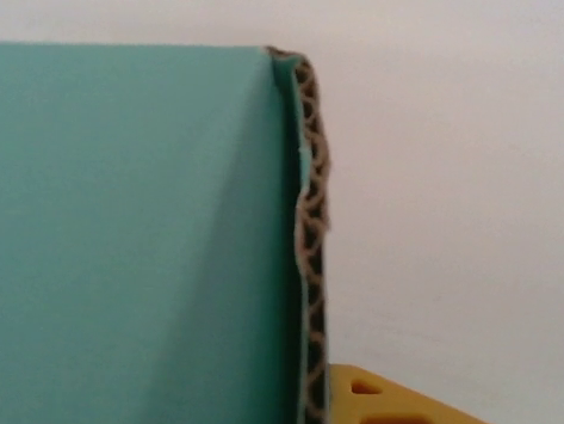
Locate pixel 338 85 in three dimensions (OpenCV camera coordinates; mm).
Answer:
(29, -66, 241)

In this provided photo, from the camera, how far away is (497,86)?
0.237 m

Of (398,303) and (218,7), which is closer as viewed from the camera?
(398,303)

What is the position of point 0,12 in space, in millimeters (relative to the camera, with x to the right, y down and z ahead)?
(-156, -111, 268)

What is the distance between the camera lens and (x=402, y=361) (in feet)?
0.635

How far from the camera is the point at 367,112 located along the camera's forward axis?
0.235 meters

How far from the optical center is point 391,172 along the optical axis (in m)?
0.223

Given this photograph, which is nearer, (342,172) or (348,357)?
(348,357)

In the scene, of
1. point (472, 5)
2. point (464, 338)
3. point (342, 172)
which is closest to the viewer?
point (464, 338)

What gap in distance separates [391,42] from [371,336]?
155mm

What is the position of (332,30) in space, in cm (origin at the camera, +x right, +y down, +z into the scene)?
(2.8, -9.9, 25.4)

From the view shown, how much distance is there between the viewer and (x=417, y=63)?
24.4 centimetres

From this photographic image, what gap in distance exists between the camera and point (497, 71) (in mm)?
240

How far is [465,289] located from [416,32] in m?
0.141

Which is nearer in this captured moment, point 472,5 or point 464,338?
point 464,338

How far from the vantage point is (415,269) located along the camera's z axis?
0.207 metres

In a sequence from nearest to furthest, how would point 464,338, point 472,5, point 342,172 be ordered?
point 464,338
point 342,172
point 472,5

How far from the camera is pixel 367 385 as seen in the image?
8.2cm

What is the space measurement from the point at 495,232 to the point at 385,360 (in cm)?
7.9

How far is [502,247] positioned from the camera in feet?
0.682

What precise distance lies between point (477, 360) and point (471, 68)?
14.9 centimetres

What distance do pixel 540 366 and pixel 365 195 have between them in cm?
10.6

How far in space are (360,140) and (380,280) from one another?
70mm
